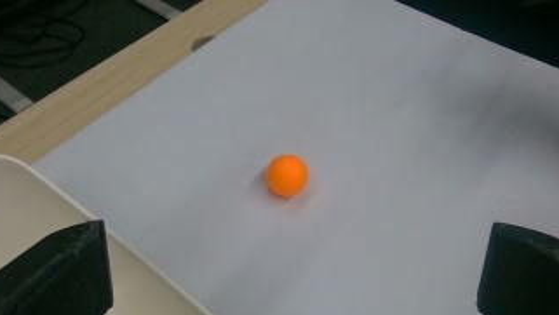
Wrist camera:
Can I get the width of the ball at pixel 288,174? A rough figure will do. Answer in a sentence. The width across the ball at pixel 288,174 works out to 4 cm.
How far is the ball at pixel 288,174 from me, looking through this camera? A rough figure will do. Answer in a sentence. The z-distance from the camera to the ball at pixel 288,174 is 35 cm.
